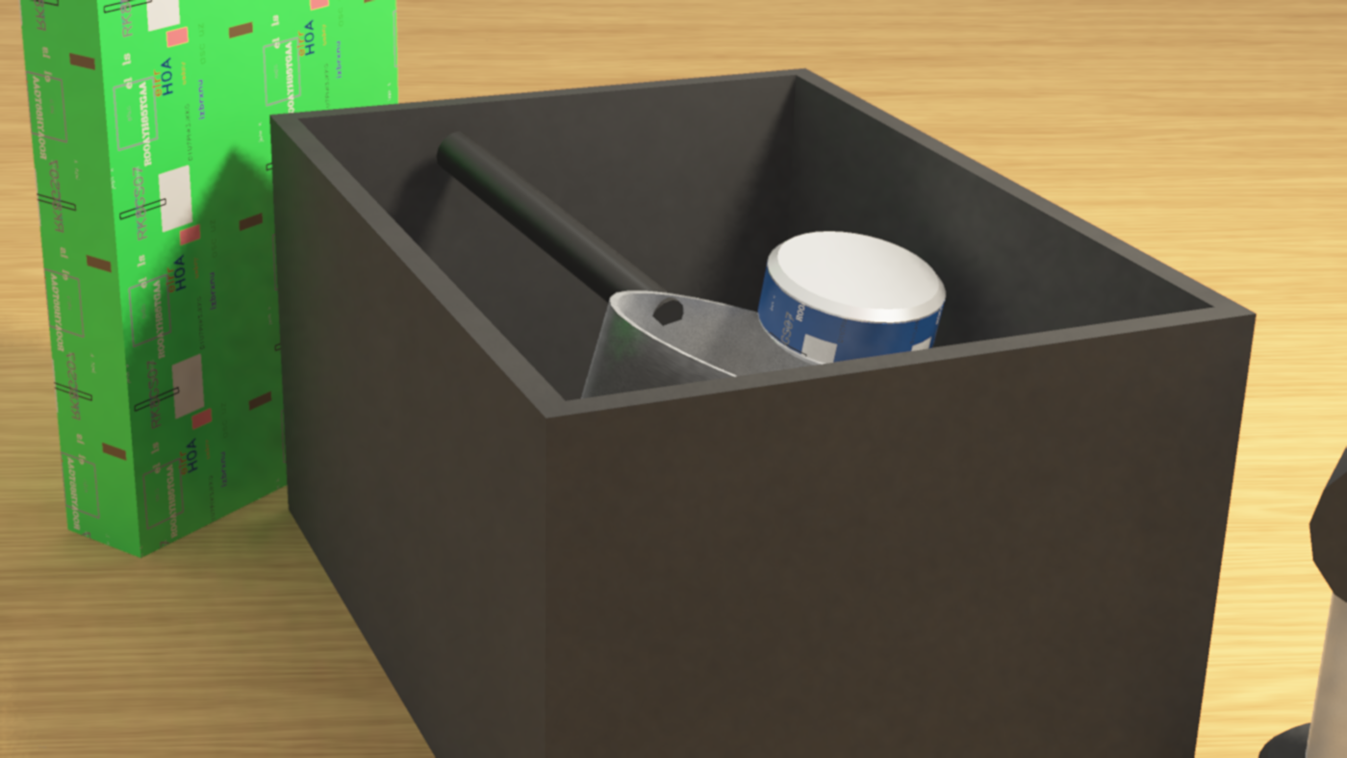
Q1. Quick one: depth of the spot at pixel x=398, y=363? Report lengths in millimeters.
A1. 915 millimetres.

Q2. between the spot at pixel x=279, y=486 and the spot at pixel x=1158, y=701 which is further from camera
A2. The spot at pixel x=279, y=486.

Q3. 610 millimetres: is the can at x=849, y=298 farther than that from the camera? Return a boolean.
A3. True

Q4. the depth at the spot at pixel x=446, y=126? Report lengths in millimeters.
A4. 1110 millimetres.

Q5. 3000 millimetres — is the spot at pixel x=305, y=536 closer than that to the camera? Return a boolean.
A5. True

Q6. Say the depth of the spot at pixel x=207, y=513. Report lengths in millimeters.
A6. 1143 millimetres.

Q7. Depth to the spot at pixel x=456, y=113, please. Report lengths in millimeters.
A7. 1109 millimetres.

